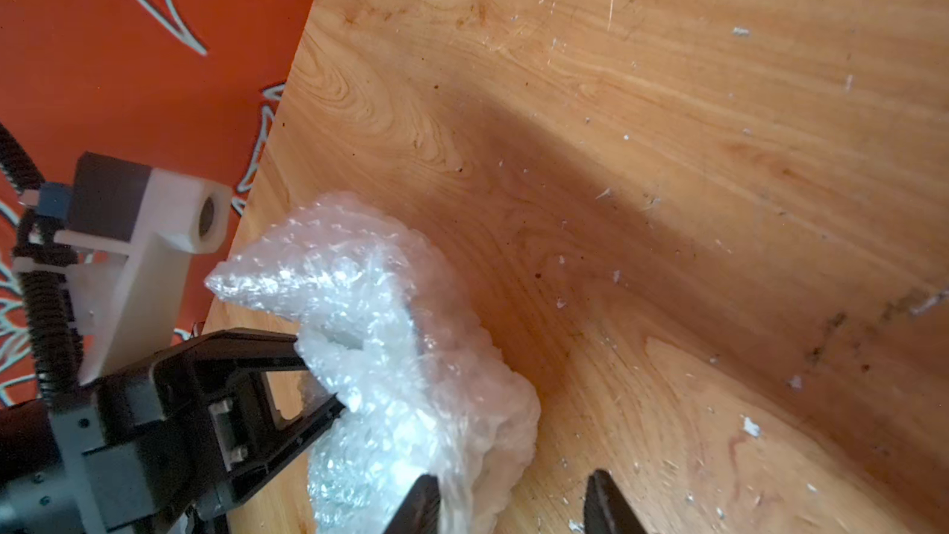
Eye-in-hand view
The forward distance from the fingertips along the gripper's axis to the bubble wrap @ (396, 346) is 4.6 cm.
For the fingers to line up with the bubble wrap @ (396, 346), the hand should shift 4.0 cm to the left.
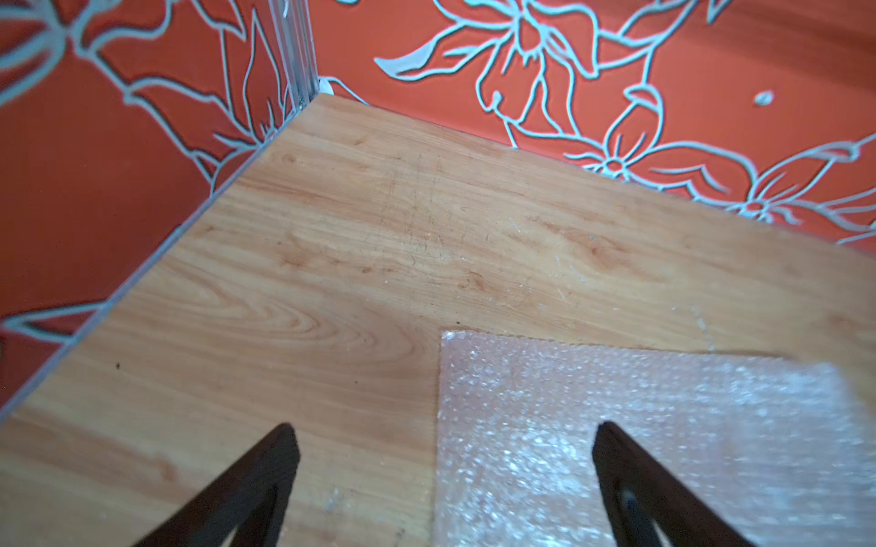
The forward distance from the fingertips along the gripper's axis to the bubble wrap @ (758, 428) is 12.0 cm.
For the fingers to line up with the bubble wrap @ (758, 428), the hand should shift 28.5 cm to the right.
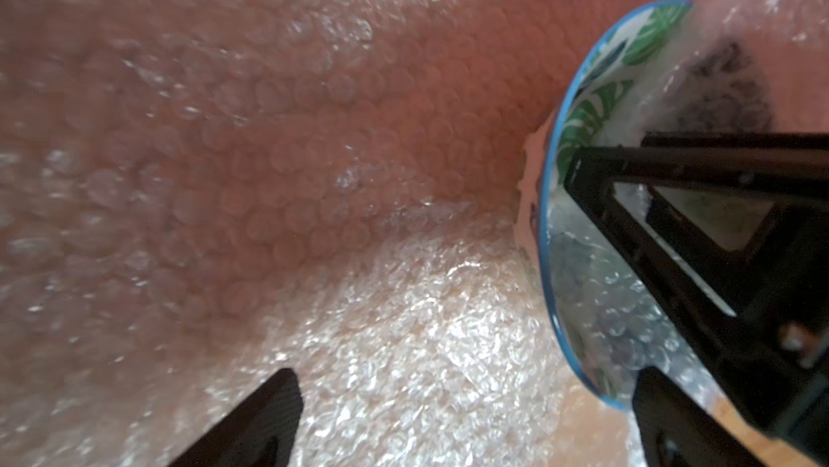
The forward distance from the fingertips along the gripper's axis to the bubble wrap @ (265, 78) is 4.9 cm.
For the fingers to line up with the bubble wrap @ (265, 78), the hand should shift 6.1 cm to the left.
